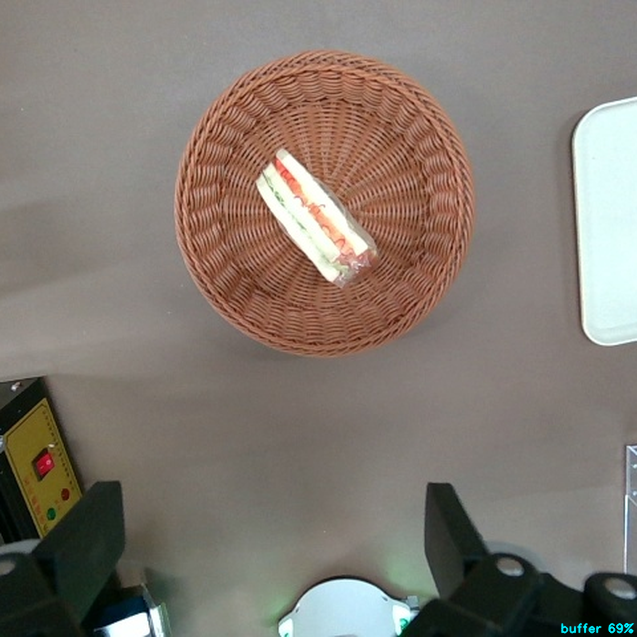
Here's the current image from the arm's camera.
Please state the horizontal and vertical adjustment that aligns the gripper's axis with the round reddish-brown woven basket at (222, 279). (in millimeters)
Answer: Left: 86 millimeters / up: 37 millimeters
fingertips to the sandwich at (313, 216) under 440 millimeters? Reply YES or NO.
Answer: YES
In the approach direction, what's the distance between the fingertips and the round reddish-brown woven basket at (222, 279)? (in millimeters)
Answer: 394 millimeters
